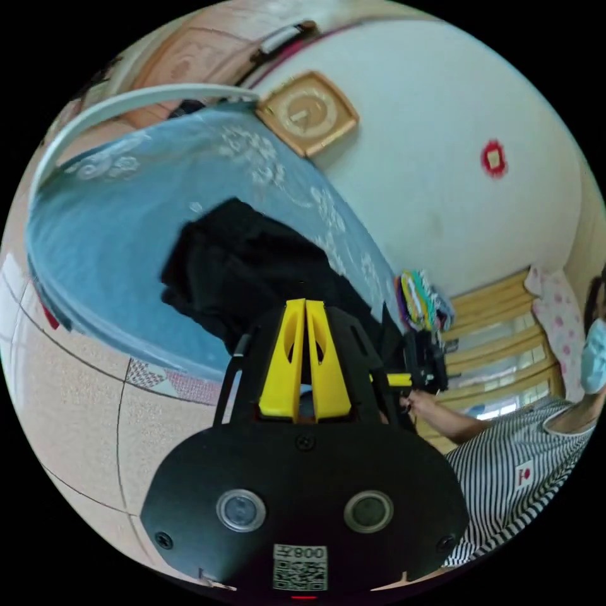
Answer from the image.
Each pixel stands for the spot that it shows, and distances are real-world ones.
* **range pixel 266,161 to pixel 438,196:** 143.1 centimetres
* **pixel 411,234 distance from lens:** 146.1 centimetres
* **pixel 438,196 behind pixel 266,161 (depth):** 47.6 centimetres
